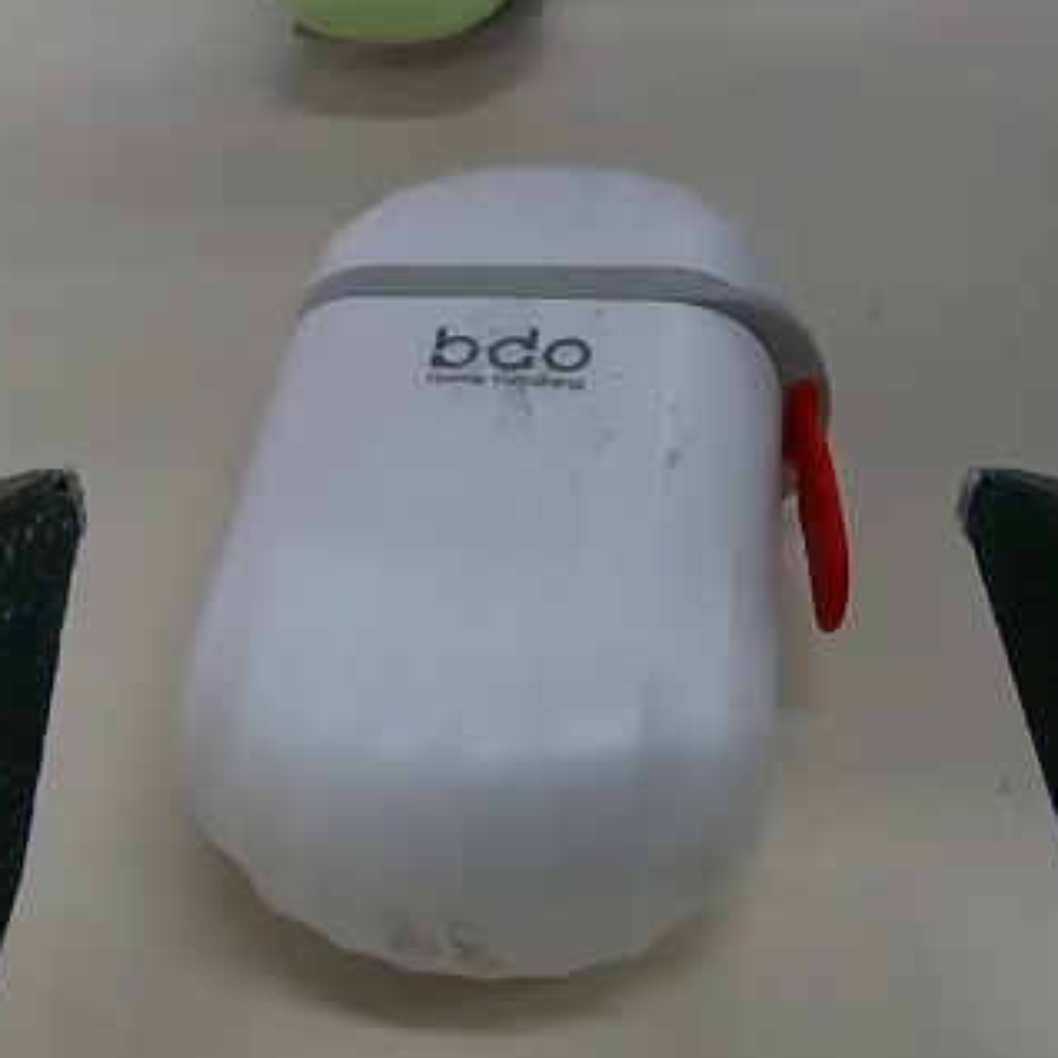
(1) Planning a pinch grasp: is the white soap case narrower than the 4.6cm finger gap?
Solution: no
